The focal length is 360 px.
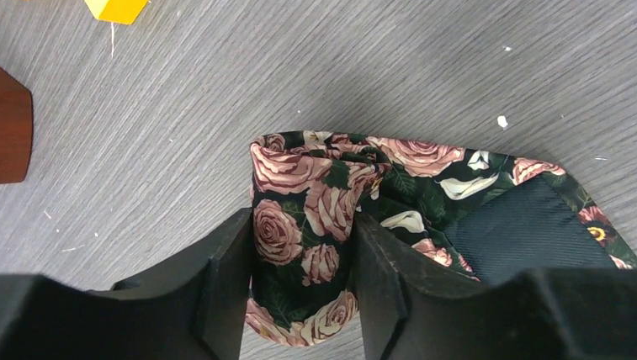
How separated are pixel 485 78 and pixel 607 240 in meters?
0.080

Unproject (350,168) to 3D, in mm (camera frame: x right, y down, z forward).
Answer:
(10, -4, 117)

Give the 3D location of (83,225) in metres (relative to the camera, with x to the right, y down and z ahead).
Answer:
(-0.199, 0.039, 0.300)

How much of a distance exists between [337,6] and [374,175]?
9.0 cm

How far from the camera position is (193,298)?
0.072 m

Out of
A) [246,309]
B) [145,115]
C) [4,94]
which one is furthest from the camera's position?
[4,94]

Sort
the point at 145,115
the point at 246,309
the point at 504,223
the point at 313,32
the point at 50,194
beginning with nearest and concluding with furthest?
the point at 246,309 → the point at 504,223 → the point at 313,32 → the point at 145,115 → the point at 50,194

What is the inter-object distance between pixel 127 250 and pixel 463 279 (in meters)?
0.276

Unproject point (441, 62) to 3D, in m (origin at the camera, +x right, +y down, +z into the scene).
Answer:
(0.053, -0.051, 0.158)

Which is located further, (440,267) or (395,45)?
(395,45)

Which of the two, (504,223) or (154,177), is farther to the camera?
(154,177)

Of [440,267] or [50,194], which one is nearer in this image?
[440,267]

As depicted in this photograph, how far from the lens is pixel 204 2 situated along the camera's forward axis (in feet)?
0.654

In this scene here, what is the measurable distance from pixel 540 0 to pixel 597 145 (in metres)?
0.060

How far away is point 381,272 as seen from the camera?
0.301ft

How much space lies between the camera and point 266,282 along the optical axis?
125mm

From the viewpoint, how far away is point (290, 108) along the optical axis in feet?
0.633

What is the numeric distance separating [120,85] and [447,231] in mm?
226

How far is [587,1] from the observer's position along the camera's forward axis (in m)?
0.133

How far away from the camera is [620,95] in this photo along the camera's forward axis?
5.34 inches

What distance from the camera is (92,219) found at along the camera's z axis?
0.960ft

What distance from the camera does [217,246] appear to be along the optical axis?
0.332 ft

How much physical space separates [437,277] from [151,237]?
0.787 feet
